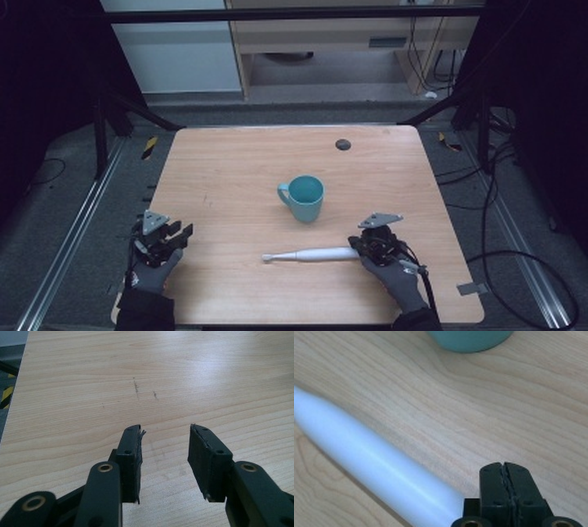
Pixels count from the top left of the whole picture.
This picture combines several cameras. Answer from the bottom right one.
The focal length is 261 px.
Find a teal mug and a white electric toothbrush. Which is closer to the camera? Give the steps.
Teal mug: pixel (469, 336), depth: about 16.7 cm
White electric toothbrush: pixel (365, 461), depth: about 13.5 cm
Compare the depths: 13.5 < 16.7
Closer to the camera: white electric toothbrush
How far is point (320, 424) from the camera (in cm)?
15.0
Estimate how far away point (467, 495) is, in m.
0.14
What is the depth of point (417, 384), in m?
0.17
